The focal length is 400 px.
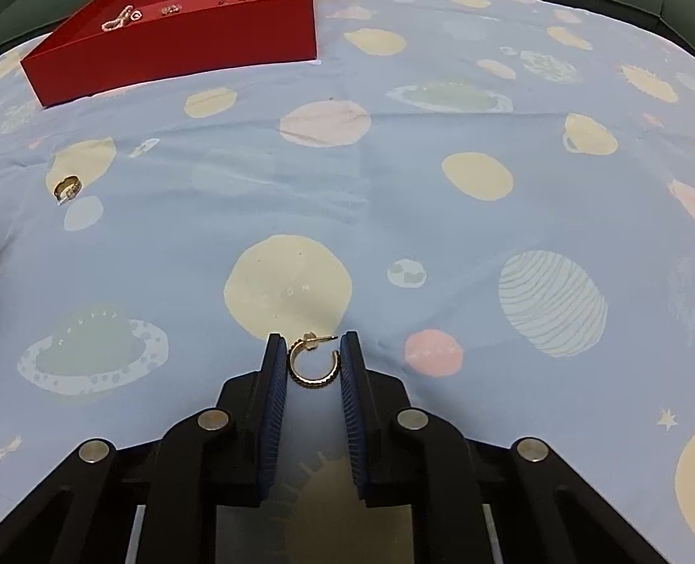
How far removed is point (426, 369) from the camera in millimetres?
128

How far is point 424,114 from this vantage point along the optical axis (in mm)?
202

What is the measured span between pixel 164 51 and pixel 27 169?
0.420 ft

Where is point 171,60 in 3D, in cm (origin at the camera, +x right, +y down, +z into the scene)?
(-12.2, -15.5, 22.7)

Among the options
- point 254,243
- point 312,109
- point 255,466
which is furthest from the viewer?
point 312,109

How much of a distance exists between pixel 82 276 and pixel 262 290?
87mm

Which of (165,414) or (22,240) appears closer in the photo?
(165,414)

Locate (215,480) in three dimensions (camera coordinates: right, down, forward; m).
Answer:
(-0.024, 0.038, 0.065)

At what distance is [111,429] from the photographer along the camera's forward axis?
0.11 metres

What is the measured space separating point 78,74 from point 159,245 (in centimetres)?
19.7

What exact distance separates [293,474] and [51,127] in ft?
0.96

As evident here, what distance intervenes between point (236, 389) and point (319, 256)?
0.07 metres

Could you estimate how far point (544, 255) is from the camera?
15.0 cm

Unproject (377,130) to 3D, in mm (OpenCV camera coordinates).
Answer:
(16, -78, 195)

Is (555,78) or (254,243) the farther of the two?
(555,78)

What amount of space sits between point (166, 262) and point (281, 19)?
176 mm

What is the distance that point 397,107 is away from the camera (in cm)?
20.6

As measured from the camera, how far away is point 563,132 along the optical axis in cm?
19.5

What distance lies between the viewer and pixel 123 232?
0.16 m

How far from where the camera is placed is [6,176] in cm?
19.3

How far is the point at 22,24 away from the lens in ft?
2.25

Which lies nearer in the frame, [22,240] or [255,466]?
[255,466]

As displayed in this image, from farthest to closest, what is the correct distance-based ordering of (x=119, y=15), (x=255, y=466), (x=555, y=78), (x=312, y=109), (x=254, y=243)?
(x=119, y=15) → (x=555, y=78) → (x=312, y=109) → (x=254, y=243) → (x=255, y=466)
